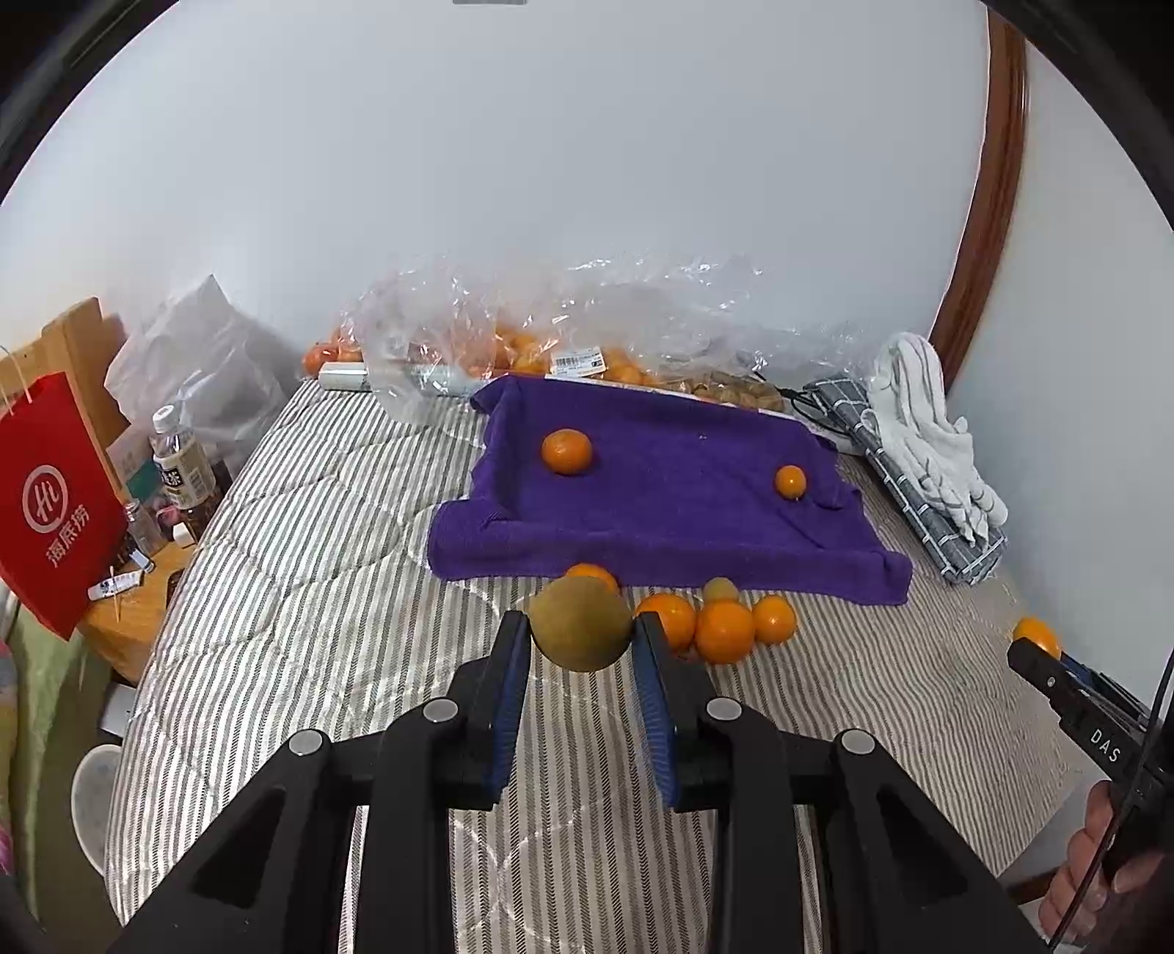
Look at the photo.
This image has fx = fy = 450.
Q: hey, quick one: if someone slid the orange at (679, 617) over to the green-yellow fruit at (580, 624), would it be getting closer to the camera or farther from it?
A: closer
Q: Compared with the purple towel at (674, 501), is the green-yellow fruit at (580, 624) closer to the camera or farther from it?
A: closer
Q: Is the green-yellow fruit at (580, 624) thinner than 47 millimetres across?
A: yes
